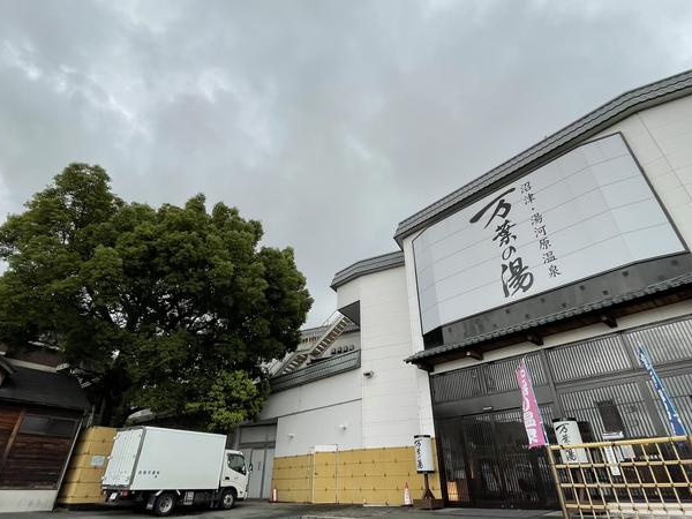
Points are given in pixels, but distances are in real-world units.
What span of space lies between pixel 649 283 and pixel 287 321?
51.2ft

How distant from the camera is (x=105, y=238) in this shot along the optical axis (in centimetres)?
1728

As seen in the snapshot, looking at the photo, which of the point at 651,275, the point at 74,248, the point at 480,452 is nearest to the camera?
the point at 651,275

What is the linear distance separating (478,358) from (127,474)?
12.4 metres

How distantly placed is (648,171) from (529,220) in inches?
137

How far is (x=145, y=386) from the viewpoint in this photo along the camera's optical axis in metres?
16.6

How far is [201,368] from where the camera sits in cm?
1819

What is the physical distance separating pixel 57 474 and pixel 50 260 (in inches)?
332

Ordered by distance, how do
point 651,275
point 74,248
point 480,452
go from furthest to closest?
1. point 74,248
2. point 480,452
3. point 651,275

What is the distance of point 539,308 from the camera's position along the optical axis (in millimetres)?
11680

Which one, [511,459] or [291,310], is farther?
[291,310]

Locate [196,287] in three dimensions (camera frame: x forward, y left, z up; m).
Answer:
(16.89, 6.59, -1.25)

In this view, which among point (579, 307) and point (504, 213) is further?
point (504, 213)

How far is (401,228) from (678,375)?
1112 centimetres

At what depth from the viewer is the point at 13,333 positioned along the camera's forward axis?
54.8 ft

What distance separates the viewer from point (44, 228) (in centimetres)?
1684

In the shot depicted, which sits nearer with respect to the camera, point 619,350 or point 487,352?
point 619,350

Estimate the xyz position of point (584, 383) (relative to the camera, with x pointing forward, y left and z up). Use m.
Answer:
(10.38, -6.59, -3.43)

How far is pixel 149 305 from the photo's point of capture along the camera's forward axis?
1816cm

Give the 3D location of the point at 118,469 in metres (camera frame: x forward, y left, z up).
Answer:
(13.25, 7.86, -7.27)

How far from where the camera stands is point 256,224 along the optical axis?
70.8 feet

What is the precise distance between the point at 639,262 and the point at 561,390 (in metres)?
4.13

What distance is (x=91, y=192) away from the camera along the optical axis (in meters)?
18.5
